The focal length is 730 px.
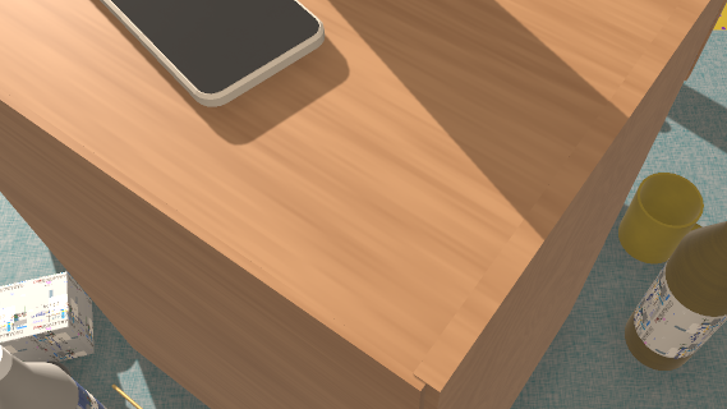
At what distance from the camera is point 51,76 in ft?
1.117

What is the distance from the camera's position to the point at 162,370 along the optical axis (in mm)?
800

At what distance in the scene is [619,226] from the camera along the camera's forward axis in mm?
878

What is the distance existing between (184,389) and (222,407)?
0.115 metres

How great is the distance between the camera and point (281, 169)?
0.308 meters

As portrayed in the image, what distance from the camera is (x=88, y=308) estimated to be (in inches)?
33.08

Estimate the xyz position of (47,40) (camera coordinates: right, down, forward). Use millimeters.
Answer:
(-147, -77, 352)

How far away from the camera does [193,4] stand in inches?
13.80

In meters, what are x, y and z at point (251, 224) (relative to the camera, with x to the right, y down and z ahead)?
(-0.044, 0.008, 0.295)

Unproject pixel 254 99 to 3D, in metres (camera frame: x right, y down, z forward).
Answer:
(-0.048, -0.047, 0.329)

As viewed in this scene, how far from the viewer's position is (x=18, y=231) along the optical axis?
911 mm

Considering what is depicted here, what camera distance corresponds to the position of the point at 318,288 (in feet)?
0.915

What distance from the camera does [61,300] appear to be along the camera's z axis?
777 millimetres
